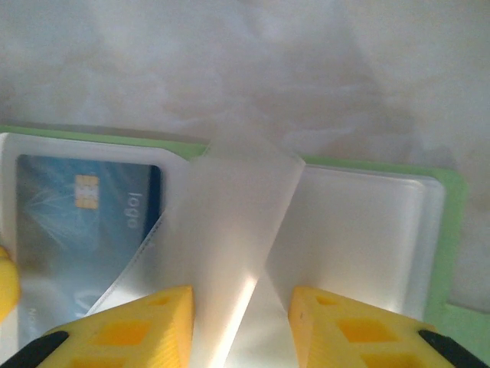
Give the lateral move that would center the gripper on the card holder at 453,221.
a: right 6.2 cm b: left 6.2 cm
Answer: a
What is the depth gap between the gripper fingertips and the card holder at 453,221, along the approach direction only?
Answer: 0.7 cm
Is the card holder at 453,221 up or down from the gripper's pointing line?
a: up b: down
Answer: a
